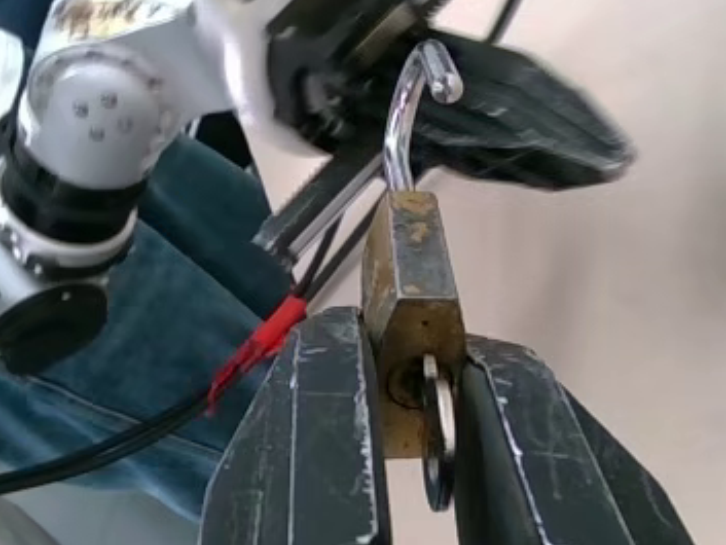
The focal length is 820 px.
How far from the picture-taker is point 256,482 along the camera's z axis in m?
0.064

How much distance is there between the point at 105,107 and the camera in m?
0.288

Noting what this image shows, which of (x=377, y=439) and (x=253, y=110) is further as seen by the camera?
(x=253, y=110)

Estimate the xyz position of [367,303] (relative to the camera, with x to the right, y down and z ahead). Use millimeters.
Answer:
(0, 4, 98)

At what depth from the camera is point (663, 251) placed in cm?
25.8

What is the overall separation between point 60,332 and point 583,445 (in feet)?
1.116

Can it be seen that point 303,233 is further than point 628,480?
Yes

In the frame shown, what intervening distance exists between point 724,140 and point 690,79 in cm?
3.8

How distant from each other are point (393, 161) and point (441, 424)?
0.070 m

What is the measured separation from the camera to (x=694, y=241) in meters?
0.252

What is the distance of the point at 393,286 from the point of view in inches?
3.42

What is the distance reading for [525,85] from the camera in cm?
19.0

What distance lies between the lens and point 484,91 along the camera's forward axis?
0.632 ft

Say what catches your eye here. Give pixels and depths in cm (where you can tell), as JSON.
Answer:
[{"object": "small silvery key ring", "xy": [434, 432]}, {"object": "brass padlock", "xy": [410, 288], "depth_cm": 8.6}]

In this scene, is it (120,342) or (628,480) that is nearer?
(628,480)

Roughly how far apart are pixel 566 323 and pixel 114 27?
0.181m

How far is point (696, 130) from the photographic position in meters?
0.276

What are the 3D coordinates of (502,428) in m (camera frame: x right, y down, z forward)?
(0.012, 0.014, 0.072)
